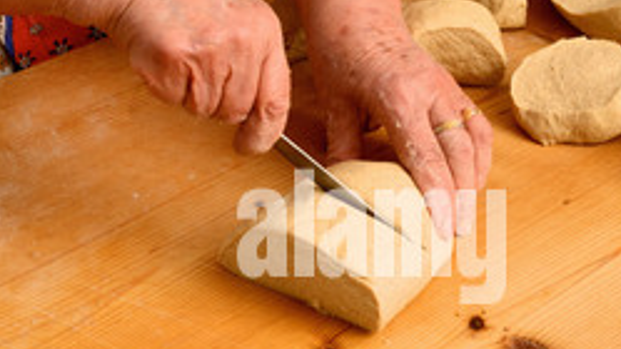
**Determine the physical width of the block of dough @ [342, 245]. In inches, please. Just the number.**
3.4

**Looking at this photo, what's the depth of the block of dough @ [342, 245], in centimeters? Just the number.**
104.5

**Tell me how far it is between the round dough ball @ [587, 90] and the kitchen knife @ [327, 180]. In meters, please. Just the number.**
0.185

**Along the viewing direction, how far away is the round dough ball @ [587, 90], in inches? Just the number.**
46.1

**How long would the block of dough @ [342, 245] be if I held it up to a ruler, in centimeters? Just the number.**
12.9

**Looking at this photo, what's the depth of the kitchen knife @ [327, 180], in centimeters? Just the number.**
109.7

